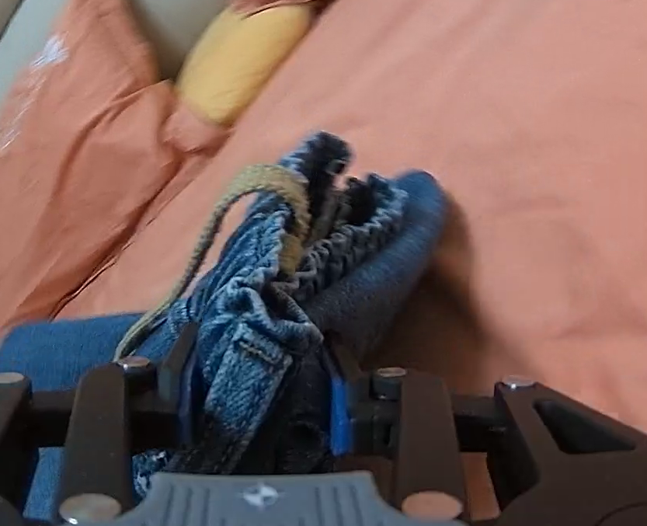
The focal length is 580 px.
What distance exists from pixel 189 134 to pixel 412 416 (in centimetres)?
68.6

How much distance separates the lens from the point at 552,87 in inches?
10.59

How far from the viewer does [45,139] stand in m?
0.779

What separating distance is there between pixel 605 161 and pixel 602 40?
7.7cm

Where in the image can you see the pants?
[271, 301]

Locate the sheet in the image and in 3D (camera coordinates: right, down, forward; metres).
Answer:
[620, 68], at (0.141, -0.086, 0.234)

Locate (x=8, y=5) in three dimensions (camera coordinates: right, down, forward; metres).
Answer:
(-0.592, -0.480, 0.903)

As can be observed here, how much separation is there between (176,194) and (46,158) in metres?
0.241

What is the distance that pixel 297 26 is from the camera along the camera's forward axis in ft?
2.177

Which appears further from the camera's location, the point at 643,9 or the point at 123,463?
the point at 643,9

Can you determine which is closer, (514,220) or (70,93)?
(514,220)

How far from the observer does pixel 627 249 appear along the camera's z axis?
19.5cm

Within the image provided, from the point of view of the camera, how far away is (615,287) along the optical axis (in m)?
0.192

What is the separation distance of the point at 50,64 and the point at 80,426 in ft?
2.808

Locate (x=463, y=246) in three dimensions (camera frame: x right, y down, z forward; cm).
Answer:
(6.6, -0.7, 27.0)

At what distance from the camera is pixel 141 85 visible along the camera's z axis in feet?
2.527

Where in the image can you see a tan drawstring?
(263,185)

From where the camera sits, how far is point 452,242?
27.7 cm

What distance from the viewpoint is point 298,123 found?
1.681 ft

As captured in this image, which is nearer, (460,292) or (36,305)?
(460,292)
